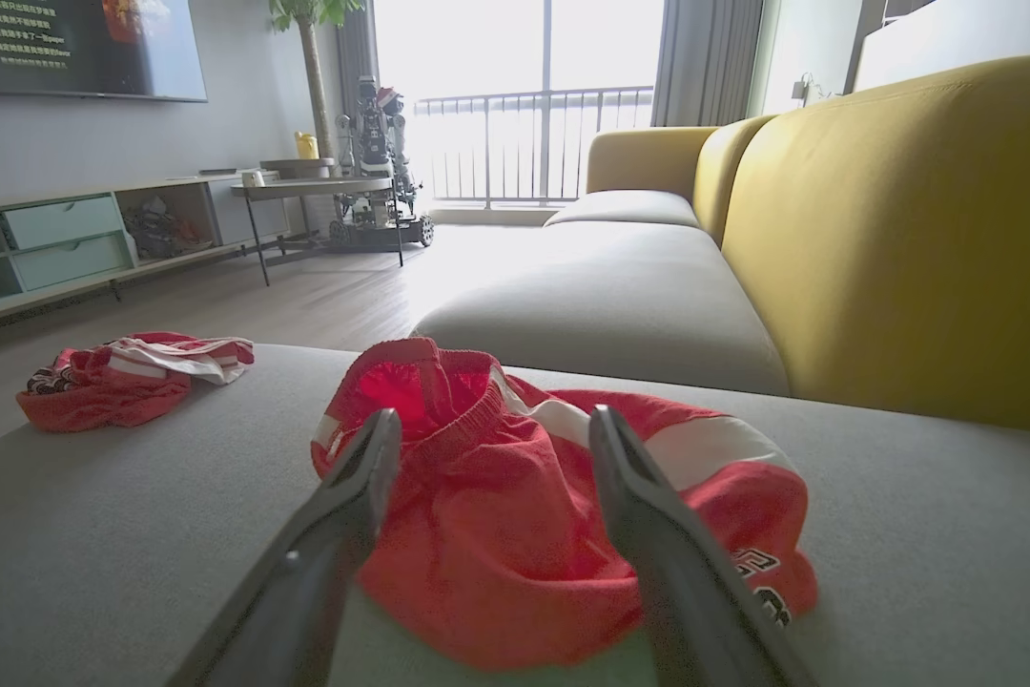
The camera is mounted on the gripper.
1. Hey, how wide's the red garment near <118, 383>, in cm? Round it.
8 cm
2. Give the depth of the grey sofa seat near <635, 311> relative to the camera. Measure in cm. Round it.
70 cm
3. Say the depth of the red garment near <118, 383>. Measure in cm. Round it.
41 cm
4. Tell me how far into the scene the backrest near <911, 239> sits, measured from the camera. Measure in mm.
428 mm
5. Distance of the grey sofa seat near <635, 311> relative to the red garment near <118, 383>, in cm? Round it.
62 cm
